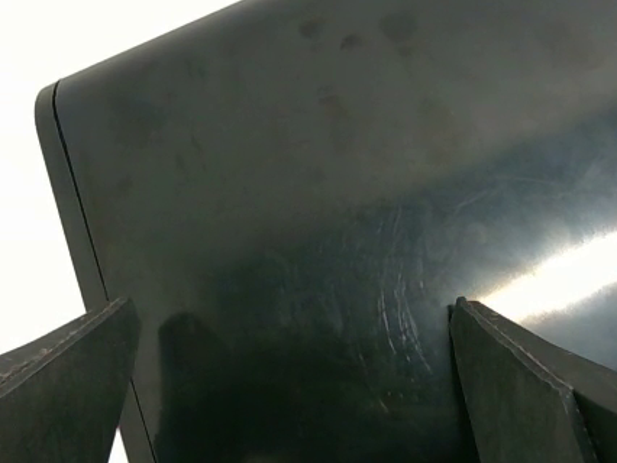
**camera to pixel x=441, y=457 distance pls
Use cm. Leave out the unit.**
14.6

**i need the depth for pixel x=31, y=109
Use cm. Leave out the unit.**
40.8

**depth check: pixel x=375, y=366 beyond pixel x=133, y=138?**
No.

